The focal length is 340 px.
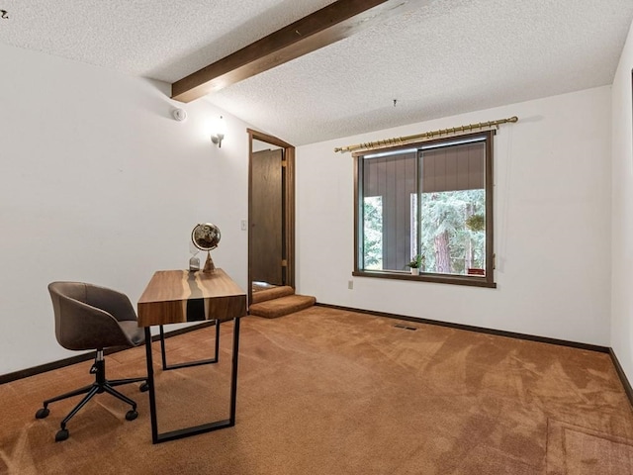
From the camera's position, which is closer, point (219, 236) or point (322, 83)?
point (219, 236)

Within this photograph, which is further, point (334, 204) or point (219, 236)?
point (334, 204)

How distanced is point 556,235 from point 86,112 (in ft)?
14.5

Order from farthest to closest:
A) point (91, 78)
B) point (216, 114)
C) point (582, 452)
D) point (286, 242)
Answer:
point (286, 242) → point (216, 114) → point (91, 78) → point (582, 452)

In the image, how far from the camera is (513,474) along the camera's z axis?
4.93 ft

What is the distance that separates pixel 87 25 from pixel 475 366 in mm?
3904

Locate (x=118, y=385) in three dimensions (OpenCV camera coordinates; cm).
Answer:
(-133, 99, 226)

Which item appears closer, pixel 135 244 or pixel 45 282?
pixel 45 282

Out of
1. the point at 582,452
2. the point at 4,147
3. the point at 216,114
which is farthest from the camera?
the point at 216,114

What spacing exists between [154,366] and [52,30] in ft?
8.62

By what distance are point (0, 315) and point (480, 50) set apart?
4152mm

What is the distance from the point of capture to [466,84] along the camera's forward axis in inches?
124

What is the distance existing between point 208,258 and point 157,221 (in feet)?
3.87

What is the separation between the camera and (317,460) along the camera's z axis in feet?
5.26

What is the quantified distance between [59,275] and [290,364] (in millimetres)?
2031

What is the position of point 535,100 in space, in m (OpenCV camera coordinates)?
(2.13, -1.33, 3.29)

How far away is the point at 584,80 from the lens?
2.93 meters

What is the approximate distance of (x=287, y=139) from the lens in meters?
4.92

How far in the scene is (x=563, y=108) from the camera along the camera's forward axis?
3.15 metres

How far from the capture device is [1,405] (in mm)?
2129

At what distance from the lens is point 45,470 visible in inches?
60.4

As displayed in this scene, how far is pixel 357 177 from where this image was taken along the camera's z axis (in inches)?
179

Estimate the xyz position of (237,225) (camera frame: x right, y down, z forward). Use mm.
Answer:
(-1014, -159, 4355)
